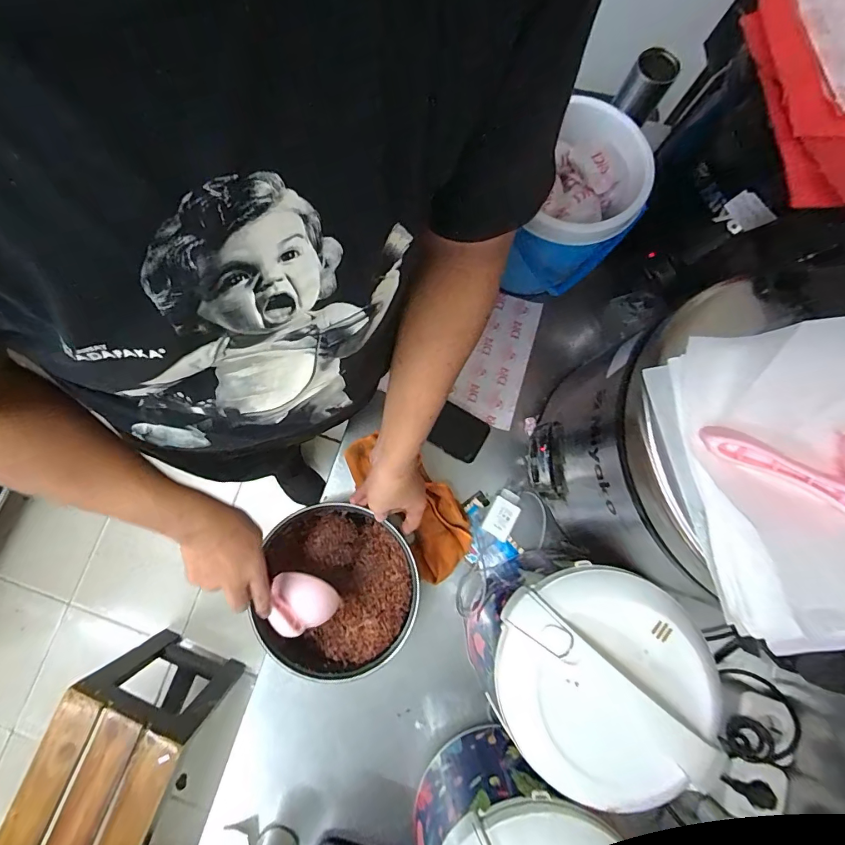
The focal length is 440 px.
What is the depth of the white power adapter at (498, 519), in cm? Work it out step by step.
Opposite edges: (513, 492), (493, 536)
Actual span ≈ 8.0 cm
Span in pixels = √((513 − 493)² + (536 − 492)²) = 48 px
Depth = focal length × actual span / span in pixels = 440 × 8.0 / 48 = 73.3 cm
